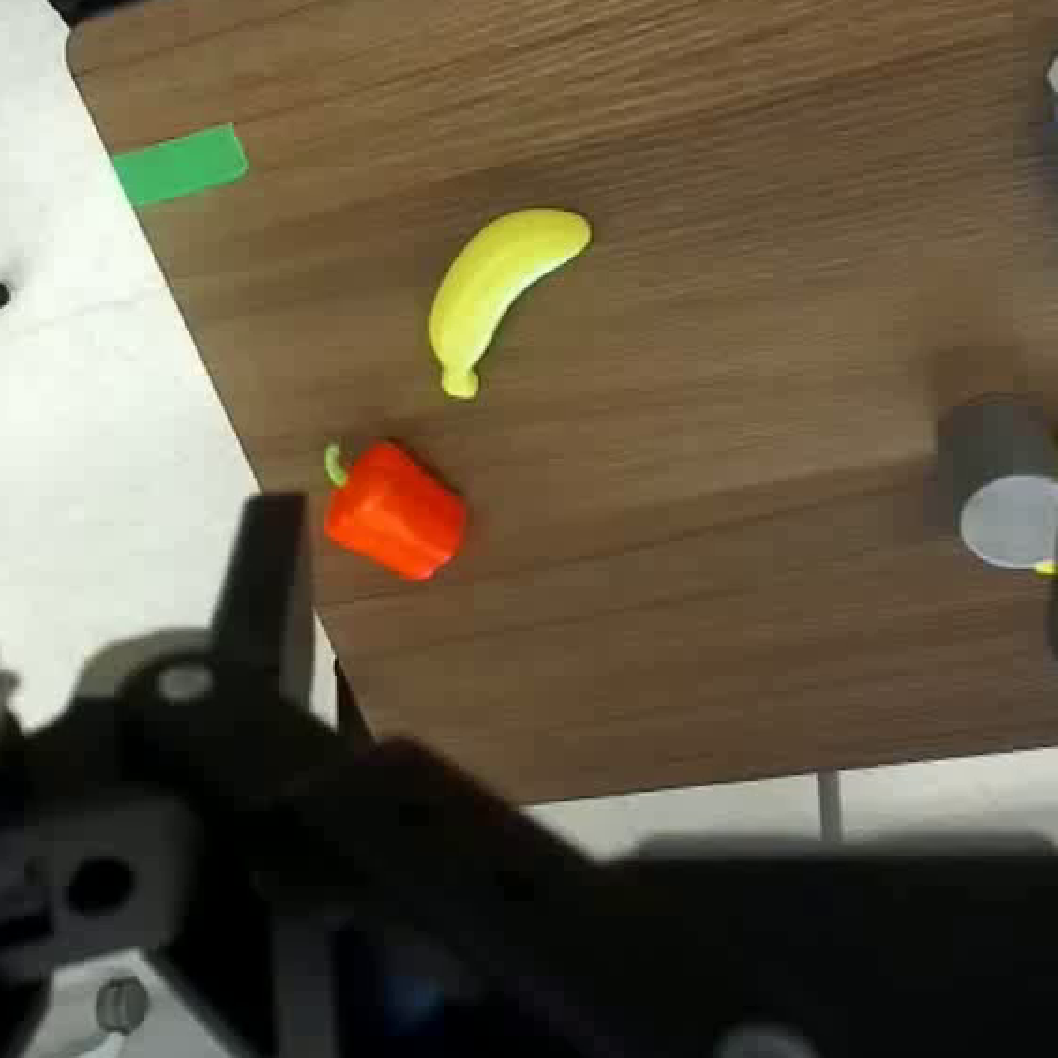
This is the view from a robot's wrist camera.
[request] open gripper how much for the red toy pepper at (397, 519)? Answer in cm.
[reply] 6.5
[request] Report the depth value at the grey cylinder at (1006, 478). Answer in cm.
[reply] 52.0
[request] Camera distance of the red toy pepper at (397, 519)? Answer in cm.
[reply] 61.0
